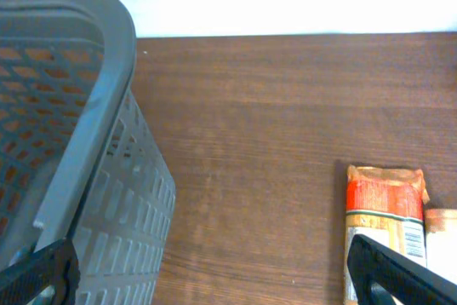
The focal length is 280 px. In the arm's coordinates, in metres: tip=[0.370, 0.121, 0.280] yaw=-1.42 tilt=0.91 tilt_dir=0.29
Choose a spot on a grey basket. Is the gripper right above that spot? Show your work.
Grey basket: pixel (42, 47)
Where the gripper would land: (252, 275)
Error right in the picture ≈ -0.158 m
Error up in the picture ≈ 0.171 m
Picture right, in the arm's axes = (cos(yaw), sin(yaw)) = (cos(-1.42), sin(-1.42)) = (0.150, -0.989)
Picture up, in the arm's axes = (-sin(yaw), cos(yaw)) = (0.989, 0.150)
Move = error right × picture right + error up × picture up = -0.158 × (0.150, -0.989) + 0.171 × (0.989, 0.150) = (0.145, 0.182) m
New position = tip + move = (0.370, 0.121) + (0.145, 0.182) = (0.515, 0.303) m
Length of the move = √(0.145² + 0.182²) = 0.233 m
Lined up (within 0.02 m)? 0.233 ≥ 0.02, so no
